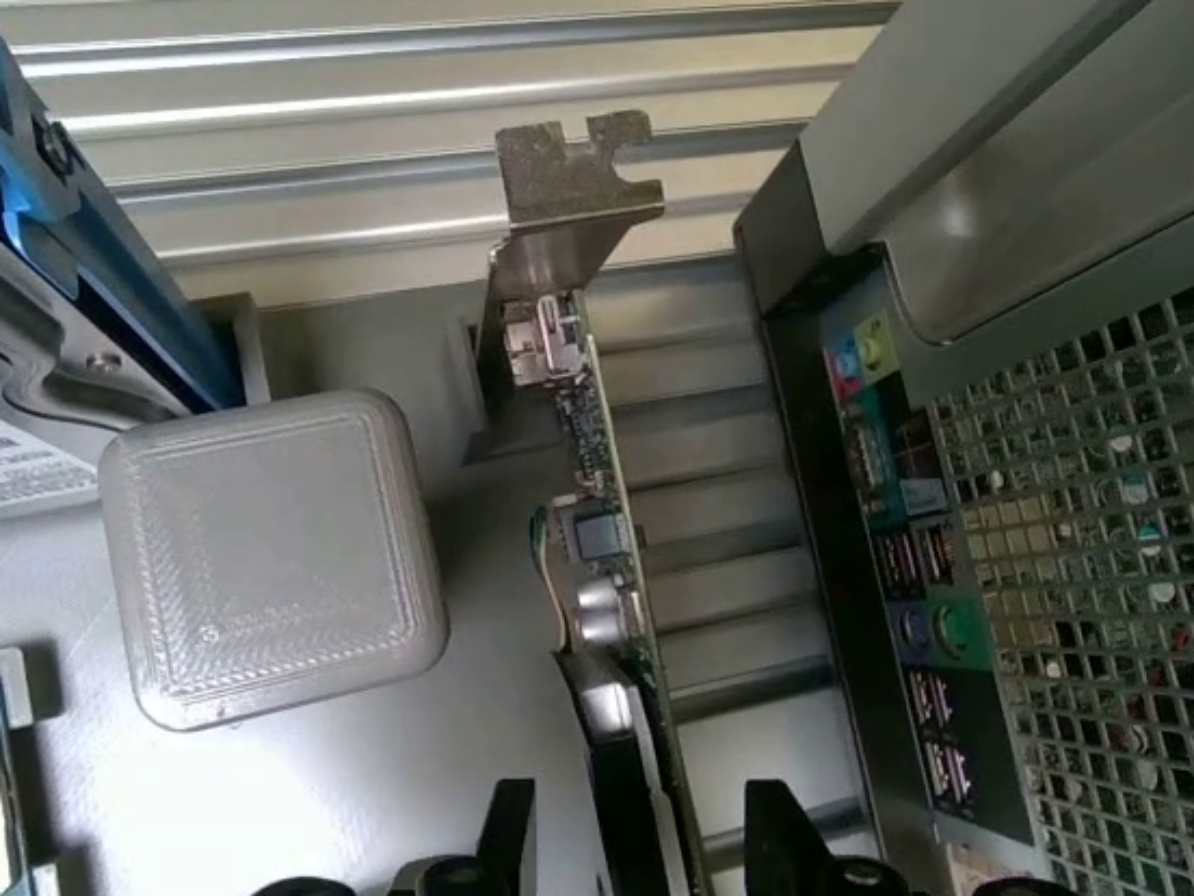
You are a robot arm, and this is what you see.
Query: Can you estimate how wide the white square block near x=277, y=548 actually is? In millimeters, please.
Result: Approximately 28 millimeters.
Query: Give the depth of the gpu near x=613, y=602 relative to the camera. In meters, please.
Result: Approximately 0.142 meters.
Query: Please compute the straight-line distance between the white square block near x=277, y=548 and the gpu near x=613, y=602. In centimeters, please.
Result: Approximately 7.4 centimeters.
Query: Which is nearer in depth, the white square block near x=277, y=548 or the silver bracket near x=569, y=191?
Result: The white square block.
